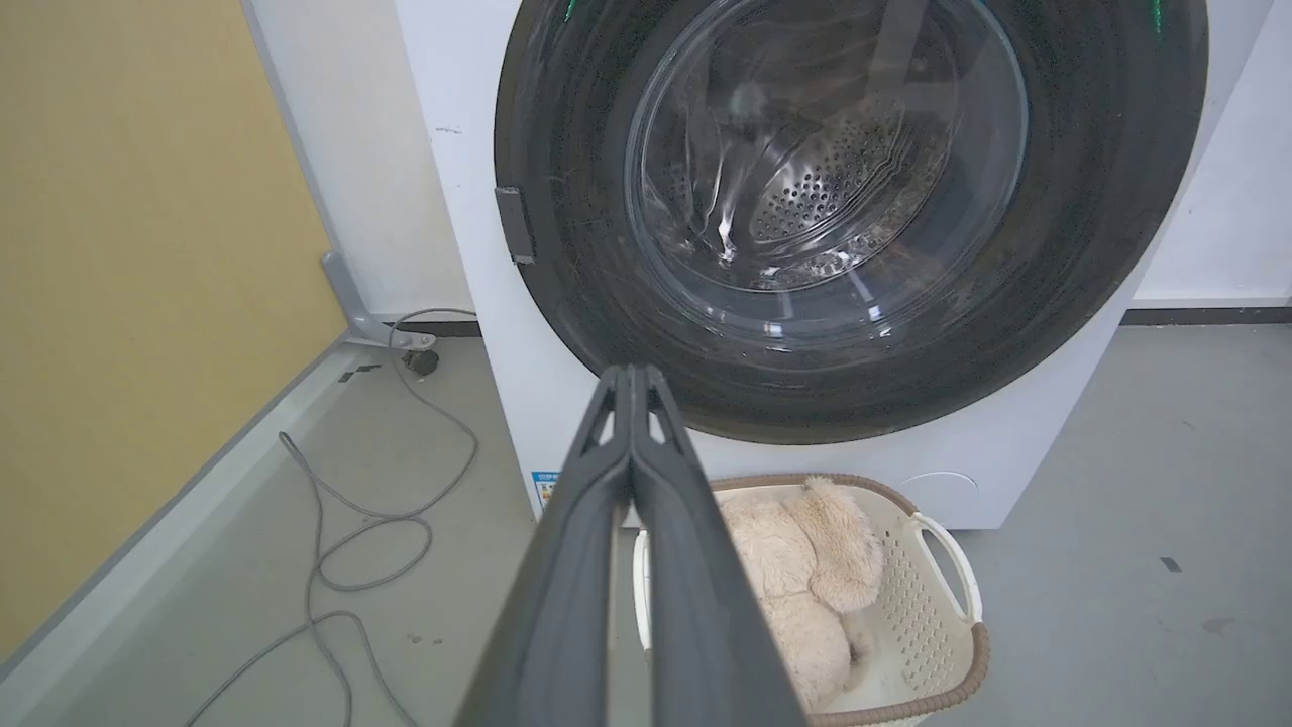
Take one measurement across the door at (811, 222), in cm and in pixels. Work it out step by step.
Real size ≈ 48.7 cm
Edge pixels: (502, 222), (1162, 222)
Size in the image = 1162 - 502 = 660 px
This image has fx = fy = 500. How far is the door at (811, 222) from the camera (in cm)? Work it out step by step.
Distance = focal length * real size / size in the image = 500 * 48.7 / 660 = 36.9 cm
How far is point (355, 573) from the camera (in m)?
0.69
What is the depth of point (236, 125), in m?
0.79
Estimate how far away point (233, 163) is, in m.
0.79
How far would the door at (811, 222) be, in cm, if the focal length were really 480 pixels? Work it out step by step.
Distance = focal length * real size / size in the image = 480 * 48.7 / 660 = 35.4 cm
